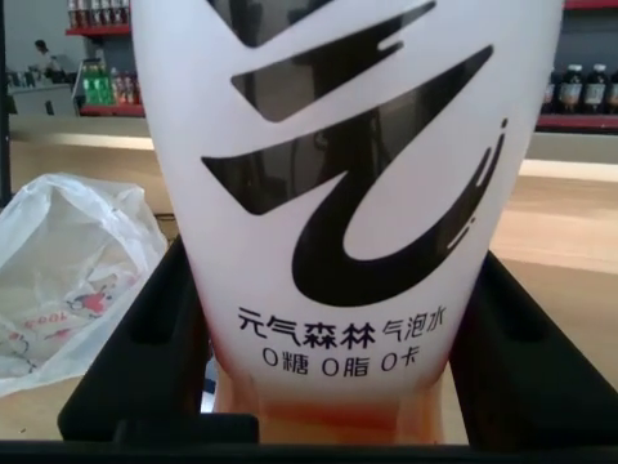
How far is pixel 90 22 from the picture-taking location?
6.319 feet

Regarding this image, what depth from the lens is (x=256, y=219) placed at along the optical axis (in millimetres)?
64

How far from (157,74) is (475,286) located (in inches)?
2.96

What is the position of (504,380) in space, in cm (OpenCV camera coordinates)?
(3.4, 2.6, 7.4)

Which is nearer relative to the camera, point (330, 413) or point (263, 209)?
point (263, 209)

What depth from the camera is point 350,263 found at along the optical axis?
66 millimetres

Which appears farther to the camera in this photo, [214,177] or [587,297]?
[587,297]

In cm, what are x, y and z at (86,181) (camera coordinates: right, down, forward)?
(-29.1, -6.7, 54.4)

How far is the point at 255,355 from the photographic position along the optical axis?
0.082 meters

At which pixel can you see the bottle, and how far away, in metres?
[345,193], 0.060 metres

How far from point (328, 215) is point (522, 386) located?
0.143ft

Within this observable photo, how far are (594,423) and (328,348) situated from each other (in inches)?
1.64

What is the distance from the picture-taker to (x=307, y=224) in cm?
6.3

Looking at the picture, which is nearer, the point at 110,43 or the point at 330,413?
the point at 330,413

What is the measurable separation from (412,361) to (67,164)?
921 mm

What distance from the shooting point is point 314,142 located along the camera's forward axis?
56 millimetres

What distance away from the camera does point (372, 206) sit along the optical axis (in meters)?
0.062

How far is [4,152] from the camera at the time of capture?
0.553 m
